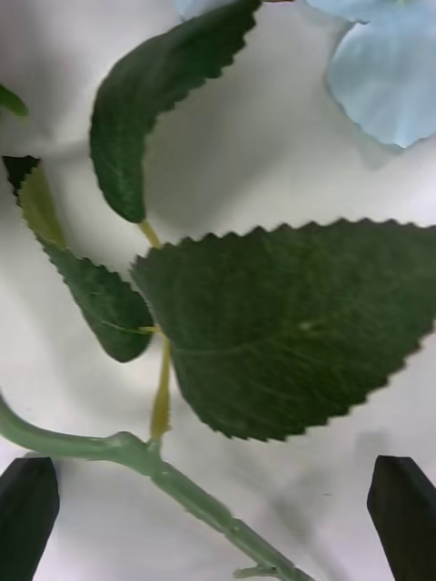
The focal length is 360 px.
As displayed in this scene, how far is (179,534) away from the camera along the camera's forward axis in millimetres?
116

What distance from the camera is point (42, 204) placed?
86 mm

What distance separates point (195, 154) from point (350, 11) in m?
0.057

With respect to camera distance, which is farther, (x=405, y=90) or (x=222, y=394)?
(x=405, y=90)

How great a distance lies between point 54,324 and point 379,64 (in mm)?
115

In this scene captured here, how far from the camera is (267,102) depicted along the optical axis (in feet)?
0.313

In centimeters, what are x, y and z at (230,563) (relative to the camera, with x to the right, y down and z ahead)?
(0.5, 9.5, 12.2)

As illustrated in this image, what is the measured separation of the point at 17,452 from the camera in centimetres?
9.9

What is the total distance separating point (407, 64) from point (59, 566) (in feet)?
0.601

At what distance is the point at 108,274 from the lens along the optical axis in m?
0.074

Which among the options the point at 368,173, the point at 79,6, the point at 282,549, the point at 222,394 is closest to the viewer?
the point at 222,394

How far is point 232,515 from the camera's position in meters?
0.118

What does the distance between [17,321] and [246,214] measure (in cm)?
6.8

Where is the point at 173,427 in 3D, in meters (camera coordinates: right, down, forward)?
(-0.013, 0.042, 0.108)

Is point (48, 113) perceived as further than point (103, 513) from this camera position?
No

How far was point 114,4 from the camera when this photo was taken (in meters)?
0.085

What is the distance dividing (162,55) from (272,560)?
151 mm

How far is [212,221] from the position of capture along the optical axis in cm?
9.9

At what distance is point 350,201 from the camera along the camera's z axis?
4.13 inches

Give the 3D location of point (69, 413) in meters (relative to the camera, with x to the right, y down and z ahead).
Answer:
(-0.042, 0.035, 0.101)

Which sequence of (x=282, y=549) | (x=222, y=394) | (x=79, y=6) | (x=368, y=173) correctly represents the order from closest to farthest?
1. (x=222, y=394)
2. (x=79, y=6)
3. (x=368, y=173)
4. (x=282, y=549)

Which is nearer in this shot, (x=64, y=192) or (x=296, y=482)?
(x=64, y=192)
